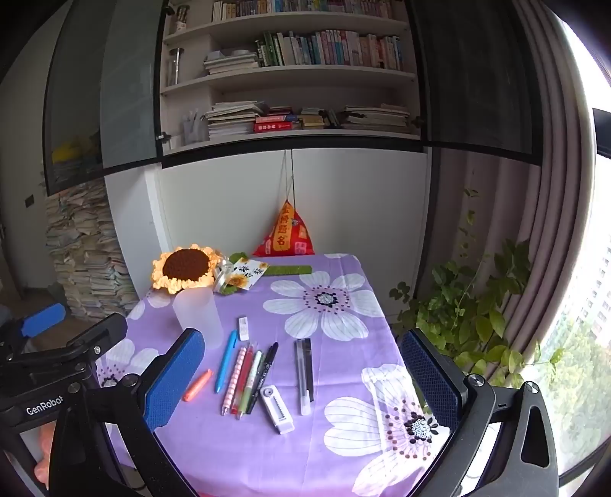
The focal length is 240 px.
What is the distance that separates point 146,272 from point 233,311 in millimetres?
663

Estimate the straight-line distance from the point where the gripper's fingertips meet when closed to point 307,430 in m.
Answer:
0.217

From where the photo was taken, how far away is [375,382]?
0.308 m

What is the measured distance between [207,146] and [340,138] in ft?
1.590

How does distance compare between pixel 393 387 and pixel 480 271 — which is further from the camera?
pixel 480 271

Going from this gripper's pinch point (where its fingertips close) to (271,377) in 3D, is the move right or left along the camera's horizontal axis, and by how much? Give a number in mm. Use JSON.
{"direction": "left", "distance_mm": 51}

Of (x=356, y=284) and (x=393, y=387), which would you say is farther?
(x=356, y=284)

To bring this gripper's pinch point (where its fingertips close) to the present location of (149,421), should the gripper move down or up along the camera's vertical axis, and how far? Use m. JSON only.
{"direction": "down", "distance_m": 0.019}

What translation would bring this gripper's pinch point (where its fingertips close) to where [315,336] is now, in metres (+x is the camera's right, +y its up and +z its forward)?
(0.020, -0.099, 0.281)

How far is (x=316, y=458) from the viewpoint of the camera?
0.210 metres

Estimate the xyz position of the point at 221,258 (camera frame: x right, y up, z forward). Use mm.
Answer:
(-208, 7, 575)

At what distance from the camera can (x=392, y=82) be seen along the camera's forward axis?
0.741m

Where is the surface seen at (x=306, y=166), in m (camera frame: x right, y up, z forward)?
(0.012, 0.330, 0.776)

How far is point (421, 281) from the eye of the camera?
1.026 meters

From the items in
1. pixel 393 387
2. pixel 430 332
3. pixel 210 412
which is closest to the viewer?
pixel 210 412

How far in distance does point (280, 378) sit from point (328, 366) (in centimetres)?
7.7

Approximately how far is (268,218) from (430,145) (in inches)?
27.00

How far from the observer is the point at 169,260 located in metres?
0.546

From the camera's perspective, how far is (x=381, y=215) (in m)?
0.870

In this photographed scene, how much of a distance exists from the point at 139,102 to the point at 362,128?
2.911ft

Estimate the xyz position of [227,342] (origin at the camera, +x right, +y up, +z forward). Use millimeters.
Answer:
(-140, -149, 400)

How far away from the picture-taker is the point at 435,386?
0.239ft

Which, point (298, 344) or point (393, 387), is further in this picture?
point (298, 344)

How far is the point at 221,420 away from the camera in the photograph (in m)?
0.256

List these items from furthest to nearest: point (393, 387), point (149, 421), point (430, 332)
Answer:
1. point (430, 332)
2. point (393, 387)
3. point (149, 421)

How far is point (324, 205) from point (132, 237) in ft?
2.609

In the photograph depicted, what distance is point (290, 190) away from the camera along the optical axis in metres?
0.812
